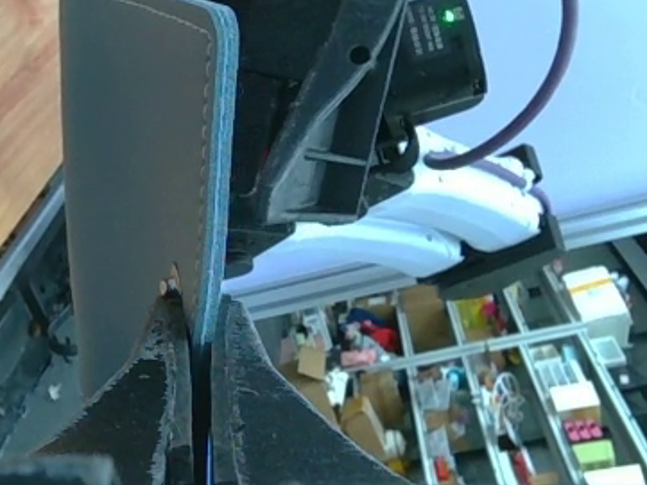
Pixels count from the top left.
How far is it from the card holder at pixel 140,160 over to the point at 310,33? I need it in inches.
7.5 in
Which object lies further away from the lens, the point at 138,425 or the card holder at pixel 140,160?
the card holder at pixel 140,160
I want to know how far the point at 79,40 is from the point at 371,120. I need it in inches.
7.0 in
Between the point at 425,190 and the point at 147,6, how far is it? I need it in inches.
16.5 in
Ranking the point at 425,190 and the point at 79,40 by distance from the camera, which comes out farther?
the point at 425,190
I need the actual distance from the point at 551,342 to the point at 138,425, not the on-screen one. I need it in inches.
204.0 in
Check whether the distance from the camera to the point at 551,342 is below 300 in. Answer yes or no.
yes
